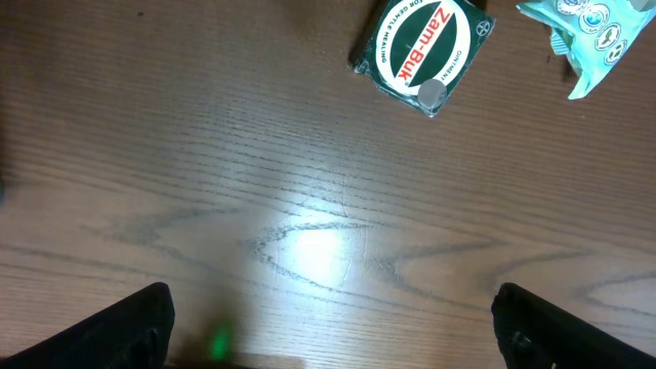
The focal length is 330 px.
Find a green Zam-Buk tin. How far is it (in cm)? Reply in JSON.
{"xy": [426, 36], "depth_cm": 18.7}
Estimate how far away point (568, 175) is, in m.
0.257
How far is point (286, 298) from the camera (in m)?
0.303
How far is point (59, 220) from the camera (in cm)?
26.2
